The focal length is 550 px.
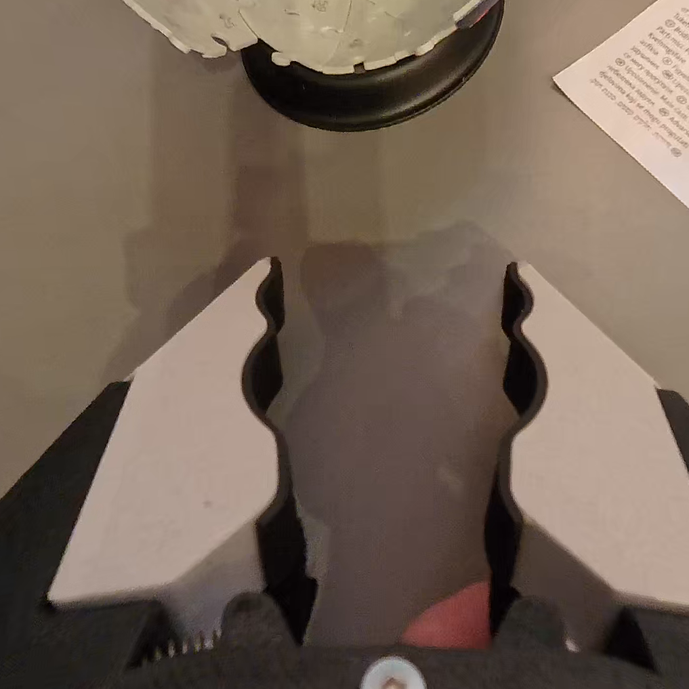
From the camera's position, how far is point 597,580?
0.062 metres

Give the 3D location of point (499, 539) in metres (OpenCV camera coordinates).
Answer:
(0.022, 0.027, 0.076)

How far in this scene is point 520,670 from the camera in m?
0.051

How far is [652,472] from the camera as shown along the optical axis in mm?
74

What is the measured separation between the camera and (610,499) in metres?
0.071

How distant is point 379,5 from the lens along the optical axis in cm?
11.0

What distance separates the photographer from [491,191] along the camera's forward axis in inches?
6.14

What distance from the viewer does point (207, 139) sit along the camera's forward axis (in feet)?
0.615

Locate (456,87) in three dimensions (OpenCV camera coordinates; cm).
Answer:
(3.6, -8.1, 16.5)

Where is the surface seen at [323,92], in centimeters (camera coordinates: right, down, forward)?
(-0.5, -8.0, 16.9)

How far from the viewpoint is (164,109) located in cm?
19.5

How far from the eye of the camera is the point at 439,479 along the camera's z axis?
0.143m
